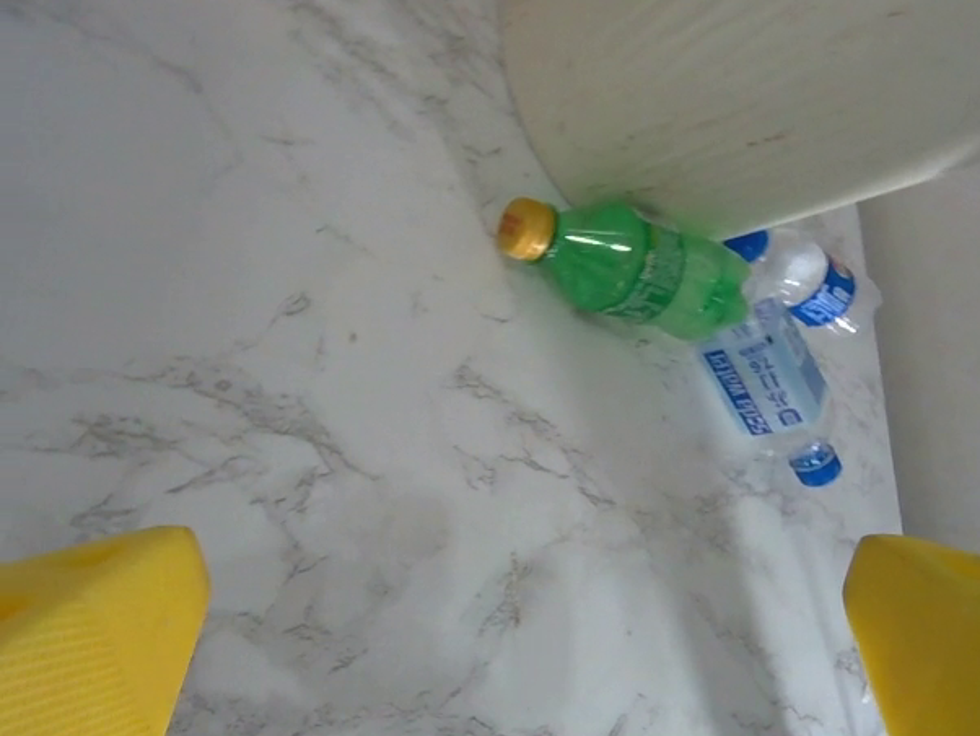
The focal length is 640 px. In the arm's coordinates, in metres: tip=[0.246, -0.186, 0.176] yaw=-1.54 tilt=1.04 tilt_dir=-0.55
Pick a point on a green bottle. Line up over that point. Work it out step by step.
Green bottle: pixel (616, 262)
Spot straight below the gripper: (186, 554)
Offset right in the picture ≈ 0.169 m
Offset up in the picture ≈ 0.147 m
Picture right, in the arm's axes = (cos(yaw), sin(yaw)) = (cos(-1.54), sin(-1.54)) = (0.031, -1.000)
Picture up, in the arm's axes = (-sin(yaw), cos(yaw)) = (1.000, 0.031)
Move = offset right × picture right + offset up × picture up = 0.169 × (0.031, -1.000) + 0.147 × (1.000, 0.031) = (0.152, -0.164) m
Goal = tip + move = (0.246, -0.186) + (0.152, -0.164) = (0.398, -0.350) m
Length of the move = √(0.152² + (-0.164)²) = 0.224 m
Already lined up (within 0.02 m)? 0.224 ≥ 0.02, so no
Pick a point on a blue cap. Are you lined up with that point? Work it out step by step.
Blue cap: pixel (816, 464)
Spot straight below the gripper: (186, 554)
Offset right in the picture ≈ 0.399 m
Offset up in the picture ≈ 0.069 m
Picture right, in the arm's axes = (cos(yaw), sin(yaw)) = (cos(-1.54), sin(-1.54)) = (0.031, -1.000)
Picture up, in the arm's axes = (-sin(yaw), cos(yaw)) = (1.000, 0.031)
Move = offset right × picture right + offset up × picture up = 0.399 × (0.031, -1.000) + 0.069 × (1.000, 0.031) = (0.081, -0.397) m
Goal = tip + move = (0.246, -0.186) + (0.081, -0.397) = (0.327, -0.583) m
Length of the move = √(0.081² + (-0.397)²) = 0.405 m
Lined up (within 0.02 m)? 0.405 ≥ 0.02, so no
